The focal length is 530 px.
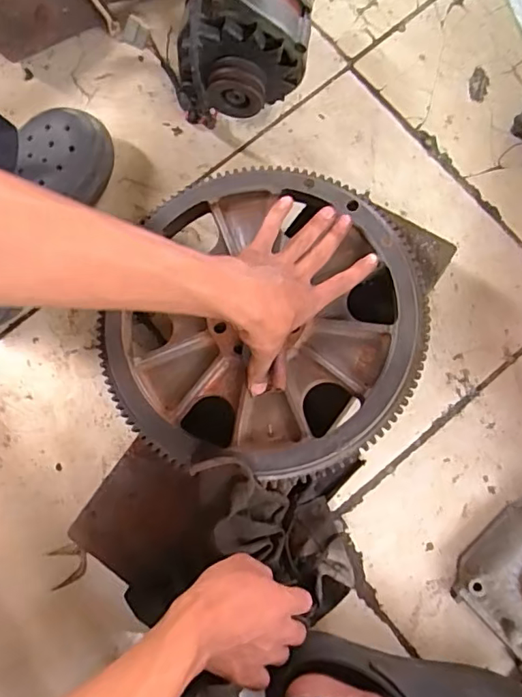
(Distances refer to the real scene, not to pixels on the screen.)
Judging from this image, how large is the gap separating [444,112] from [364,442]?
1.479 feet

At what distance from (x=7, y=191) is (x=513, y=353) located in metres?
0.554

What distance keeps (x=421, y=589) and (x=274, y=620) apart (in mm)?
214

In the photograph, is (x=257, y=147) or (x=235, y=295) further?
(x=257, y=147)

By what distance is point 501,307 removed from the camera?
2.081 feet

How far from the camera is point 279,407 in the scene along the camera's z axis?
499mm

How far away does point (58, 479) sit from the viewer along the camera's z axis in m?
0.593

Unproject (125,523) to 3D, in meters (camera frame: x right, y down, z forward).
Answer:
(-0.133, 0.171, 0.522)

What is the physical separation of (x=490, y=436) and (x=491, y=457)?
2.4 cm

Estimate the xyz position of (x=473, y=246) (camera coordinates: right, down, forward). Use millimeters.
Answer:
(258, -124, 646)

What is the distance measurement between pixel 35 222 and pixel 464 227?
0.528 m

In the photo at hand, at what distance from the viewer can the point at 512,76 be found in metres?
0.688

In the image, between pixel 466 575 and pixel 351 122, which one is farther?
pixel 351 122

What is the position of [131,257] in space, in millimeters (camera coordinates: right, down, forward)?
(-79, -55, 322)

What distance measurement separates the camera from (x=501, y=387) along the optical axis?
0.613 m

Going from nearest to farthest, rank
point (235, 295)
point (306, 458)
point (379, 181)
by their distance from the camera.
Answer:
point (235, 295) → point (306, 458) → point (379, 181)

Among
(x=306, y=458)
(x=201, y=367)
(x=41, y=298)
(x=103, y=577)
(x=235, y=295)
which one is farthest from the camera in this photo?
(x=103, y=577)

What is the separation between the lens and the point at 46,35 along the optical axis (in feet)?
2.149

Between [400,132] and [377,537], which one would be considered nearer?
[377,537]

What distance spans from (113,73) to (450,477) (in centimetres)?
64.7

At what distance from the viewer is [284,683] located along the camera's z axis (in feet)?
1.689

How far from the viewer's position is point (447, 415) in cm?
60.7

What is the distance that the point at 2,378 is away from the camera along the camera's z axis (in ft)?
2.011
